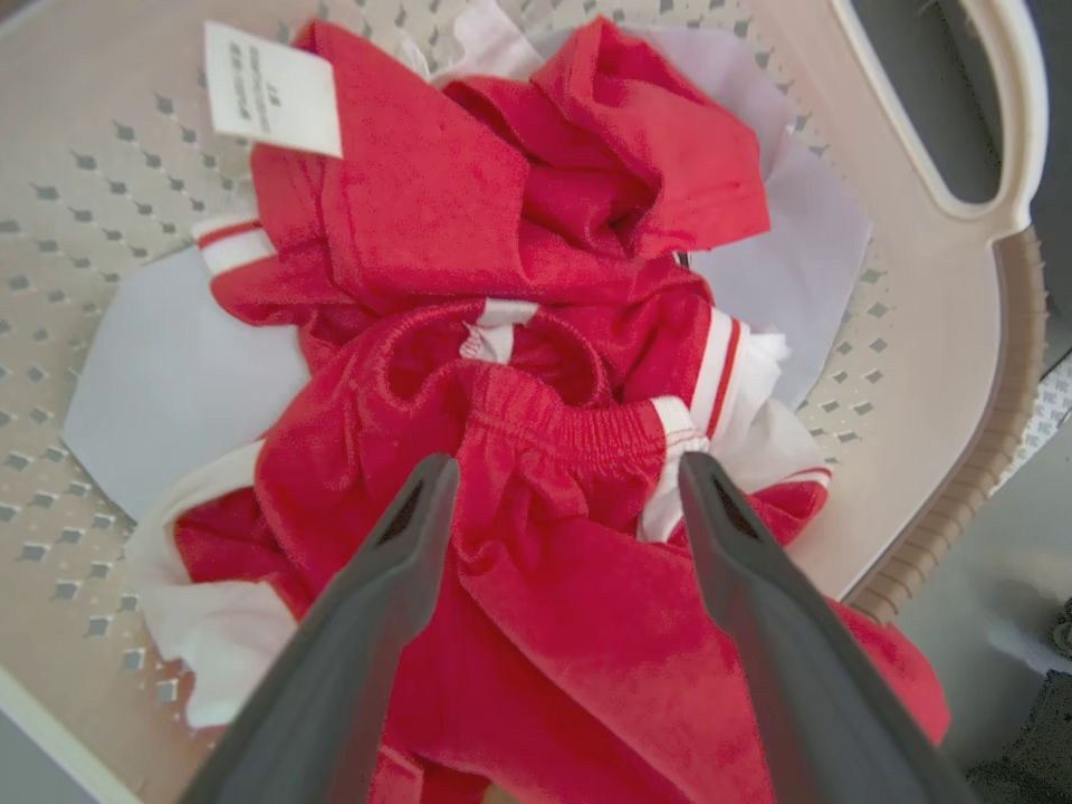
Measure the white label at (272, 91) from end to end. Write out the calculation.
Physical span ≈ 2.6 cm
Opposite edges: (262, 142), (282, 43)
Span in pixels = √((282 − 262)² + (142 − 43)²) = 101 px
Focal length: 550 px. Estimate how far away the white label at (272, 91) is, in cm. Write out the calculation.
Distance from the camera = focal length × physical span ÷ span in pixels = 550 × 2.6 ÷ 101 = 14.2 cm
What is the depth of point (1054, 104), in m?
0.253
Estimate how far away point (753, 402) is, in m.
0.197
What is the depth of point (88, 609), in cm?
15.0
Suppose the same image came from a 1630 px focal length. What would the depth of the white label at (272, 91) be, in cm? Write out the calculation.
Distance from the camera = focal length × physical span ÷ span in pixels = 1630 × 2.6 ÷ 101 = 42.0 cm
